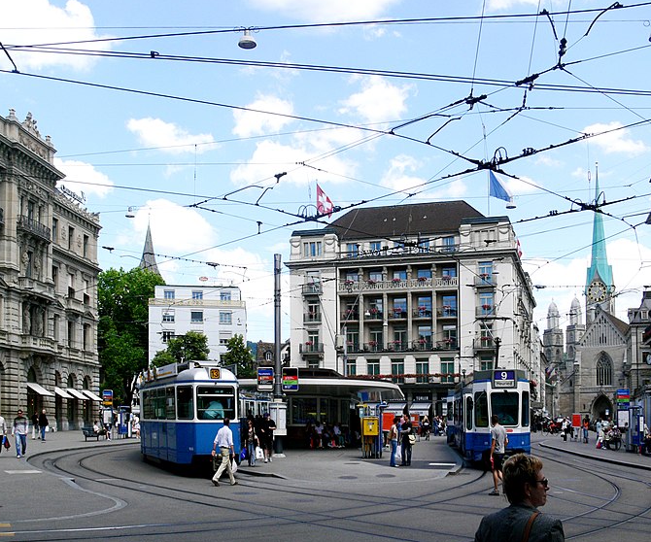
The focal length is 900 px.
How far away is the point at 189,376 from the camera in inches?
972

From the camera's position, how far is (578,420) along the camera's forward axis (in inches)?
2720

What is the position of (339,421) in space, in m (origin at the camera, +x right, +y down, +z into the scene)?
(0.69, 7.32, 44.12)

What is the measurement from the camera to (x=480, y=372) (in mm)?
29410

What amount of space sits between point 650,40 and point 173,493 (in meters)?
13.8

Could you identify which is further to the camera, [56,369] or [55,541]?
[56,369]

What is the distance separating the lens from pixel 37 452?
3573 cm

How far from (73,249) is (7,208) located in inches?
477

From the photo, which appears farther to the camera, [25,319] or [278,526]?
[25,319]

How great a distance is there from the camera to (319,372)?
41.5 metres

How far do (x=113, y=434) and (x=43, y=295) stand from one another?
10210mm

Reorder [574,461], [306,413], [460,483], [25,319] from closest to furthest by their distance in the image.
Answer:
1. [460,483]
2. [574,461]
3. [306,413]
4. [25,319]

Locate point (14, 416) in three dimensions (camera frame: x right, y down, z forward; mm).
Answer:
(-18741, 8744, 54647)

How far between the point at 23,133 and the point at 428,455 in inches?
1375

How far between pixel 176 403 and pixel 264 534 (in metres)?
12.2

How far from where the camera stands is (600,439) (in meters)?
46.2

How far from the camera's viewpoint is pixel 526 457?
4792mm

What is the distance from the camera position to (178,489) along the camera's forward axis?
21.1 m

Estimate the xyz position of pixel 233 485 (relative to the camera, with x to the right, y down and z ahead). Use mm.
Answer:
(-2257, 5268, 22274)

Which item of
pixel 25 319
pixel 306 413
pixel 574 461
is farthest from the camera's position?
pixel 25 319

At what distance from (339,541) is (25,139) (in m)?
50.5

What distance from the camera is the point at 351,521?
1498 cm
